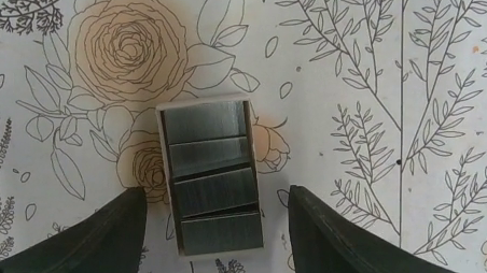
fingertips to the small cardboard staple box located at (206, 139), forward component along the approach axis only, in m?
The axial distance from the jaws to the small cardboard staple box is 0.008 m.
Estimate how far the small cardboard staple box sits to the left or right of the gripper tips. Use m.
The lateral shift required before the jaws line up with the small cardboard staple box is 0.003 m left.
